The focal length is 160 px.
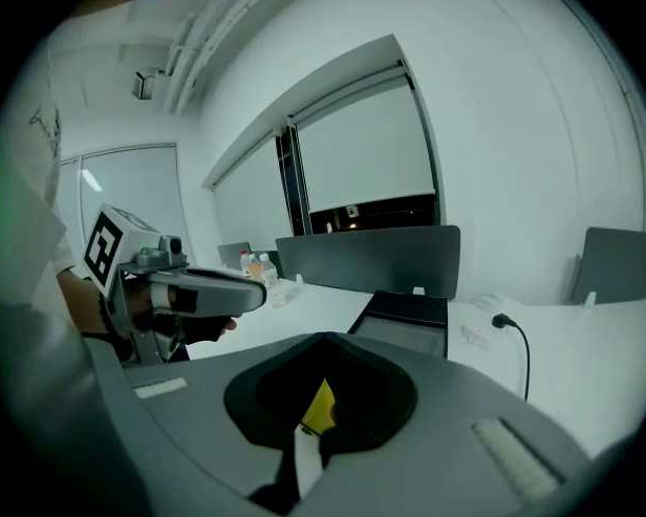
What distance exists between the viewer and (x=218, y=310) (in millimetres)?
117

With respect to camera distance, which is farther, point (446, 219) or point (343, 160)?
point (343, 160)

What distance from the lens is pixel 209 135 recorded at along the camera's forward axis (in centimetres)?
115.0

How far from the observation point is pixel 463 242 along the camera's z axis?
398mm

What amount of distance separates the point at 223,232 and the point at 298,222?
4.053ft

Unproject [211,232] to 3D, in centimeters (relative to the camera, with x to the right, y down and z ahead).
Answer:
(-134.4, -31.1, 166.5)

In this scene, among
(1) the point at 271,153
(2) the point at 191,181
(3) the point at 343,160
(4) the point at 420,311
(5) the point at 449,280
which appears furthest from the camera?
(2) the point at 191,181

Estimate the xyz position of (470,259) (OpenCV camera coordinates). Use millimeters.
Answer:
(471, 6, 397)

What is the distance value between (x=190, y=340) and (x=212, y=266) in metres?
1.950

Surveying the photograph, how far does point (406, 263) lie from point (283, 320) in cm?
45.4

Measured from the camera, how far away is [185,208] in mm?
1410

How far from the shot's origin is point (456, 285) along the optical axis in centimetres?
38.4

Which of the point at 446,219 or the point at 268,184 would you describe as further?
the point at 268,184

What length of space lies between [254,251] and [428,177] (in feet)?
4.484

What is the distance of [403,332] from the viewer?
0.301 m

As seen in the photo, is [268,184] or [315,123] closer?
[315,123]

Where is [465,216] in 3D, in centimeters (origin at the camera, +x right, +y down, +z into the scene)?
(42.9, -12.5, 37.3)

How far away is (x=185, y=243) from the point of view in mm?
1480

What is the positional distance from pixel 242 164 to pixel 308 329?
139.4 centimetres

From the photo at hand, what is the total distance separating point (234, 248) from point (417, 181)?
51.79 inches

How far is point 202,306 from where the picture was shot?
111 millimetres

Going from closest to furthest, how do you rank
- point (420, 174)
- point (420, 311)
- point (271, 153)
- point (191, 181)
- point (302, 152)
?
point (420, 311)
point (420, 174)
point (302, 152)
point (271, 153)
point (191, 181)

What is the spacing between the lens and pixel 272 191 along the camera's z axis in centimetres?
104.0
